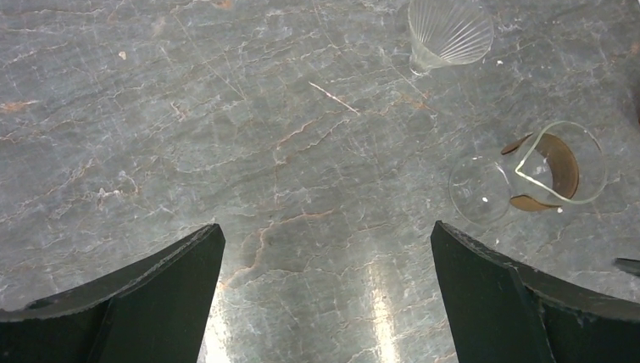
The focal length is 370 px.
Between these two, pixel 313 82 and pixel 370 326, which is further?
pixel 313 82

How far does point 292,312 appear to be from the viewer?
0.37 metres

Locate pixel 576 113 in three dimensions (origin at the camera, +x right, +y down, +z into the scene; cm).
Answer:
(34.2, -9.1, 47.5)

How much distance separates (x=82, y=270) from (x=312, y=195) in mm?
231

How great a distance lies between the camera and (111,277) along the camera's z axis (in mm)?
92

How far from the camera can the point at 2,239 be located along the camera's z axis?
0.34 meters

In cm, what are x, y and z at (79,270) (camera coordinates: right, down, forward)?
(-22.6, 8.4, 34.8)

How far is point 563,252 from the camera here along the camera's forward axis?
0.43 m

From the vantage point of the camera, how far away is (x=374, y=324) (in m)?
0.38

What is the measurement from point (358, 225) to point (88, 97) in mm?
311

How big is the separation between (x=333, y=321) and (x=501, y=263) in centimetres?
30.5

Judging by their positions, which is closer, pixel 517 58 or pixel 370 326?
pixel 370 326

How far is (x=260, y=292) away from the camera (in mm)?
369

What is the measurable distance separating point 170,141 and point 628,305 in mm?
389

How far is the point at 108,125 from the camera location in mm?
379

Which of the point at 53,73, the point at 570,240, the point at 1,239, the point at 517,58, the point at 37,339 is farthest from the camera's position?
the point at 517,58

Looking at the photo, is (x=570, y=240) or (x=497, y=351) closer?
(x=497, y=351)

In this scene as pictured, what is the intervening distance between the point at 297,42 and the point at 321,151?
0.441 ft

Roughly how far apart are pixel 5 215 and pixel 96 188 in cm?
8.0

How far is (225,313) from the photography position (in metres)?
0.36

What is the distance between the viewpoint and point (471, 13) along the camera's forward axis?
39.4 cm

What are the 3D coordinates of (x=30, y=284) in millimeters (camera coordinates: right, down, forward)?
(-265, 94, 339)

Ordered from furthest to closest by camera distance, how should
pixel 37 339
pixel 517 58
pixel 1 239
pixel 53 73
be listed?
pixel 517 58 > pixel 53 73 > pixel 1 239 > pixel 37 339
